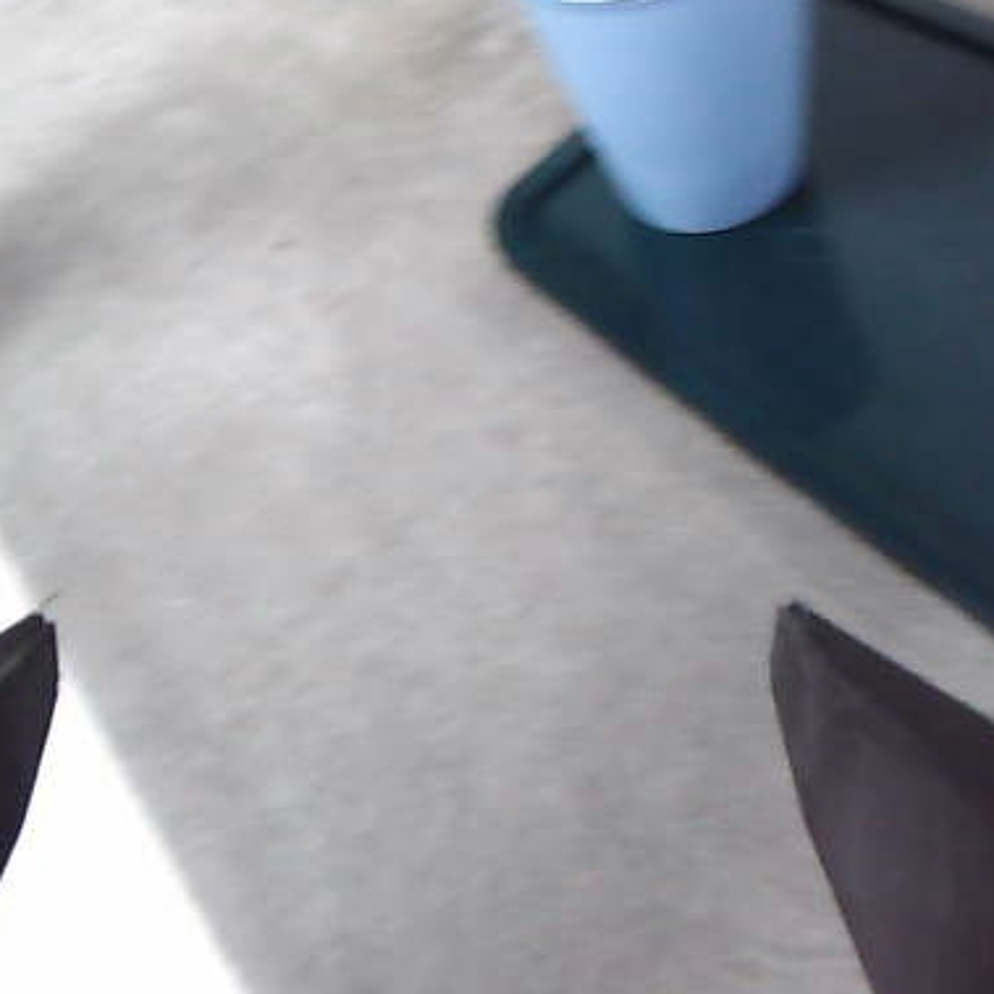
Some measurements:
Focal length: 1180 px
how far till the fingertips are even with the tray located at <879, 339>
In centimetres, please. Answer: 20 centimetres.
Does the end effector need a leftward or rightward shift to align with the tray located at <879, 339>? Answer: Right.
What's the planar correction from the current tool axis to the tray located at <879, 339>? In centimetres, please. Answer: 13 centimetres to the right, 4 centimetres down.
